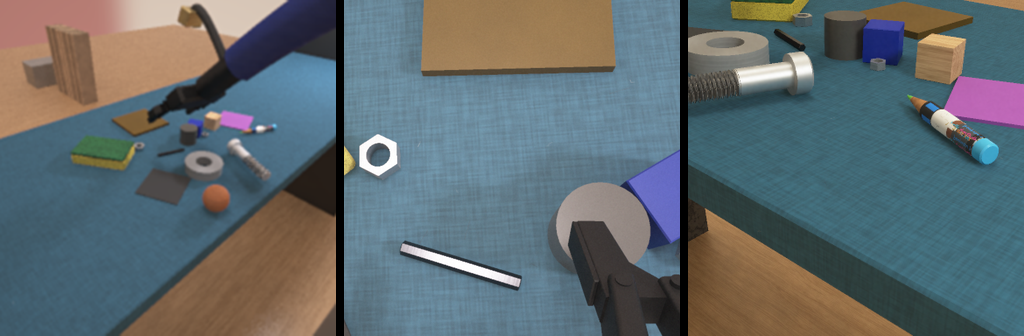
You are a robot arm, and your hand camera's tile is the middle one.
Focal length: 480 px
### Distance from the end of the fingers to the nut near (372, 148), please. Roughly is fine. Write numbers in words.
One hundred four millimetres

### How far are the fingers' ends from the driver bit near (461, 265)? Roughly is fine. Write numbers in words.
Seventy-six millimetres

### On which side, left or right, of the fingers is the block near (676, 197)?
Right

